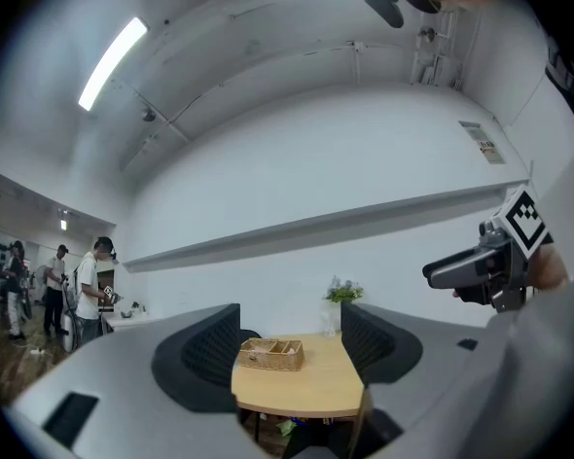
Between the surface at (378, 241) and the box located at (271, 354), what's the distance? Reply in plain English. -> Approximately 89.1 cm.
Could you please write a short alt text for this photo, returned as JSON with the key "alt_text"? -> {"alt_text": "Wide-angle view from a gripper of a room with white walls, a round-ended table holding a basket and a vase of flowers, and people standing at the left."}
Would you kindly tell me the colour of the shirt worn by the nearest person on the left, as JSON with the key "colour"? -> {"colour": "white"}
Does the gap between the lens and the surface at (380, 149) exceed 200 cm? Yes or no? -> No
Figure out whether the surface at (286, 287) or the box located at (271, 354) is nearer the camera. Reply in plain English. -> The box located at (271, 354) is closer to the camera.
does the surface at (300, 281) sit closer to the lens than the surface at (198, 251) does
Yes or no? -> Yes
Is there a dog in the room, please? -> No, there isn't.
